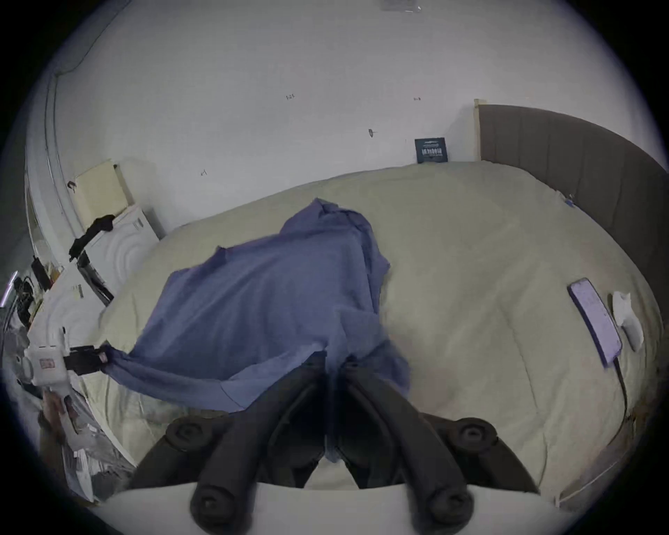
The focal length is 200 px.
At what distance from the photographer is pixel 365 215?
49.1 centimetres

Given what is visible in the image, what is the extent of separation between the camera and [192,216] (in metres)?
1.11

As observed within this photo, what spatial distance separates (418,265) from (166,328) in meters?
0.52

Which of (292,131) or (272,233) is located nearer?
(272,233)

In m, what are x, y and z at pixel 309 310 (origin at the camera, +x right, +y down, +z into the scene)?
(-0.037, 0.063, 0.285)

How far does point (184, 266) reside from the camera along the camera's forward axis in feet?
1.76

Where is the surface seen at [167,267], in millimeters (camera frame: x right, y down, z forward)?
(-655, -2, 593)

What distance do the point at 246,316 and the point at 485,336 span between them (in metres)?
0.35

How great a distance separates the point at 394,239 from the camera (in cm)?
38.2

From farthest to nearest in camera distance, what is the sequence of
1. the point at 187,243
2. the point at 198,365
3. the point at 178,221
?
1. the point at 178,221
2. the point at 187,243
3. the point at 198,365

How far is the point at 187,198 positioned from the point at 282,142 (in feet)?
2.45

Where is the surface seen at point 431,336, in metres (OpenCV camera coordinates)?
(0.121, 0.086, 0.218)

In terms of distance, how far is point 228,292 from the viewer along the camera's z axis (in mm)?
349

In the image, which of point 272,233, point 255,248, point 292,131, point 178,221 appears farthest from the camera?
point 178,221

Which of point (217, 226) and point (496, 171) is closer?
point (496, 171)

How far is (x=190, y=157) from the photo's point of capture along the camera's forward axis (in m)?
0.86

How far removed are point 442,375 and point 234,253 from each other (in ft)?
1.64

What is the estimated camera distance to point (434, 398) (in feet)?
0.54

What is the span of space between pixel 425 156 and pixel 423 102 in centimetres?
29.6

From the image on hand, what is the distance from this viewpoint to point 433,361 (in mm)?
195

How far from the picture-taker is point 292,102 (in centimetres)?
72.2

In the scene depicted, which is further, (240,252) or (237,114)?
(237,114)

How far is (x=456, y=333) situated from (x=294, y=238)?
1.193 ft
